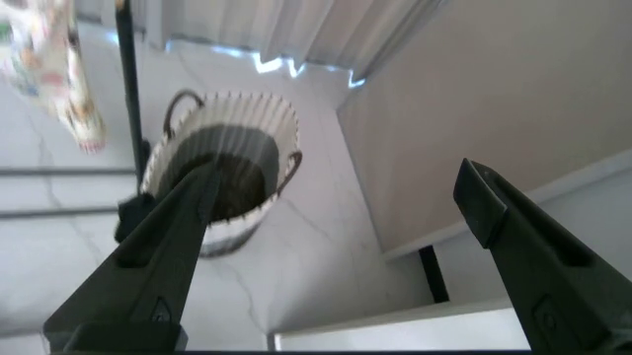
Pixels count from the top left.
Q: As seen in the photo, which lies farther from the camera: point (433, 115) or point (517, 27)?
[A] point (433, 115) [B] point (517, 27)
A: A
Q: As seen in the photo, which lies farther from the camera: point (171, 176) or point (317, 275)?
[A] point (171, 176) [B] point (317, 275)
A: B
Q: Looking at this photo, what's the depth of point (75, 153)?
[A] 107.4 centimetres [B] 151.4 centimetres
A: A
